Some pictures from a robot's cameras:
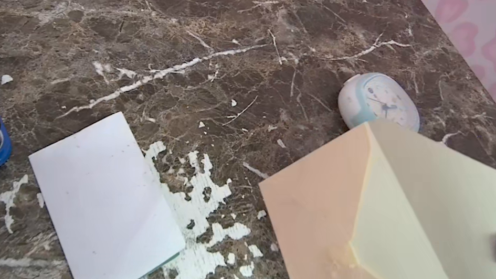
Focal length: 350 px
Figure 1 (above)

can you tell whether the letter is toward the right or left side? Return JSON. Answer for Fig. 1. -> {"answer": "left"}
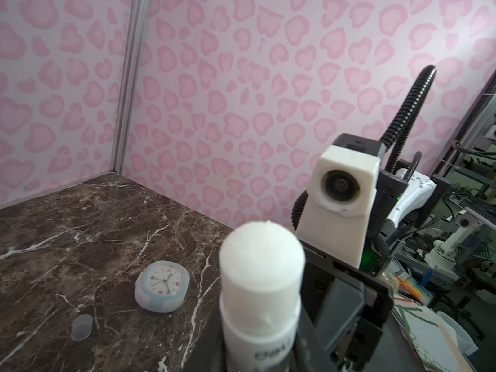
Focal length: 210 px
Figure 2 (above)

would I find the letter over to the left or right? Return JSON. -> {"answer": "right"}
